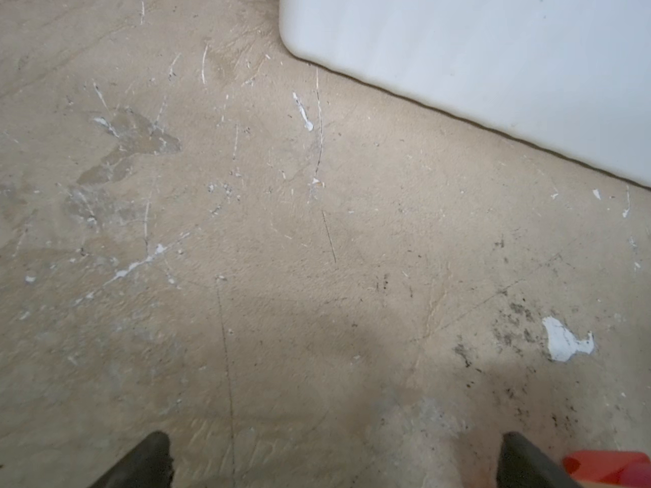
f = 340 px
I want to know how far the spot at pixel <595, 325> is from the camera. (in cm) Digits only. 17.3
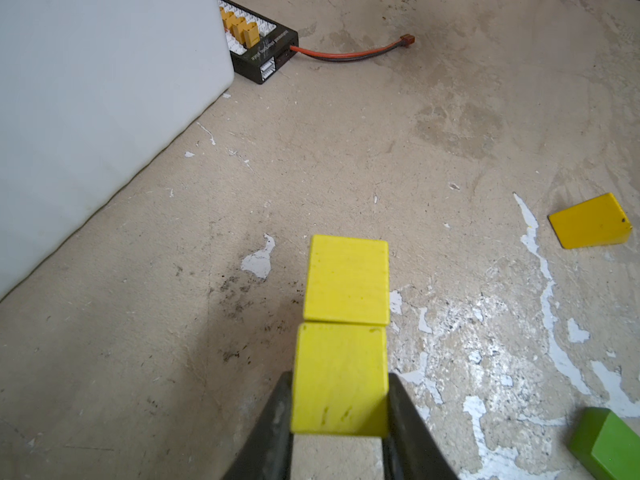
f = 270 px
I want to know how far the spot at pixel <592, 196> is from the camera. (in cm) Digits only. 22.2
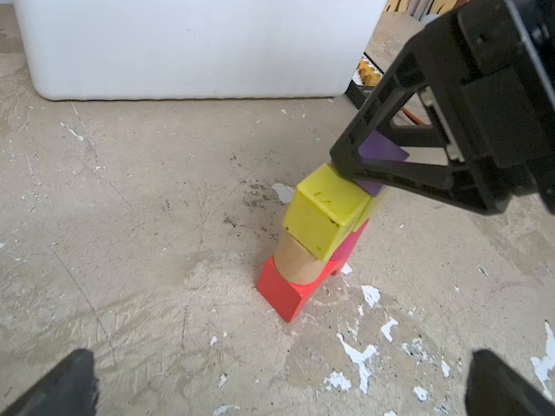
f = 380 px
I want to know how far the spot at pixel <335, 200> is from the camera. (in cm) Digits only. 18.4
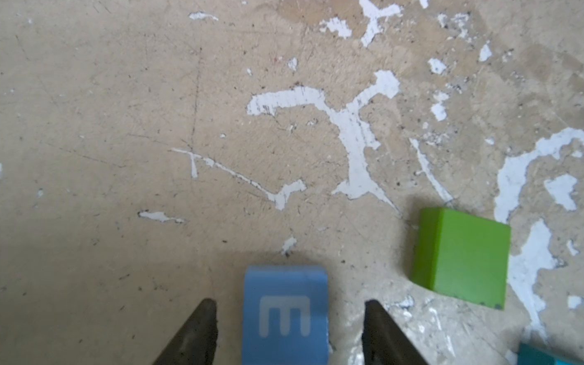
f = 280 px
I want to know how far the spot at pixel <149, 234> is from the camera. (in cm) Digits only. 11.5
